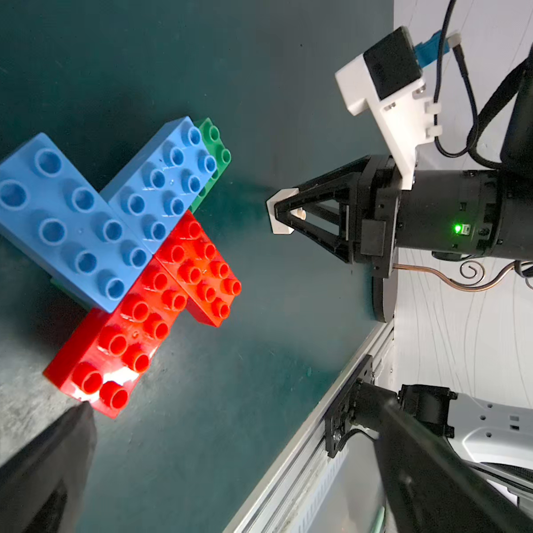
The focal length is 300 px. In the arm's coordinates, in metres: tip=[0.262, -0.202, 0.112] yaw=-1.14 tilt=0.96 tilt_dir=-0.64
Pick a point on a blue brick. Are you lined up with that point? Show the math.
Blue brick: pixel (32, 196)
Going straight down, the gripper lands at: (127, 372)
Error right in the picture ≈ -0.035 m
Error up in the picture ≈ 0.070 m
Picture right, in the arm's axes = (cos(yaw), sin(yaw)) = (cos(-1.14), sin(-1.14)) = (0.418, -0.909)
Picture up, in the arm's axes = (-sin(yaw), cos(yaw)) = (0.909, 0.418)
Move = error right · picture right + error up · picture up = -0.035 · (0.418, -0.909) + 0.070 · (0.909, 0.418) = (0.049, 0.061) m
New position = tip + move = (0.262, -0.202) + (0.049, 0.061) = (0.311, -0.141) m
Length of the move = √(0.049² + 0.061²) = 0.078 m
Lined up (within 0.02 m)? 0.078 ≥ 0.02, so no
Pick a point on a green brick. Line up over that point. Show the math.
Green brick: pixel (210, 126)
Going straight down, the gripper lands at: (127, 372)
Error right in the picture ≈ 0.060 m
Error up in the picture ≈ 0.119 m
Picture right, in the arm's axes = (cos(yaw), sin(yaw)) = (cos(-1.14), sin(-1.14)) = (0.418, -0.909)
Picture up, in the arm's axes = (-sin(yaw), cos(yaw)) = (0.909, 0.418)
Move = error right · picture right + error up · picture up = 0.060 · (0.418, -0.909) + 0.119 · (0.909, 0.418) = (0.133, -0.005) m
New position = tip + move = (0.262, -0.202) + (0.133, -0.005) = (0.395, -0.207) m
Length of the move = √(0.133² + (-0.005)²) = 0.133 m
Lined up before the move (within 0.02 m)? 0.133 ≥ 0.02, so no
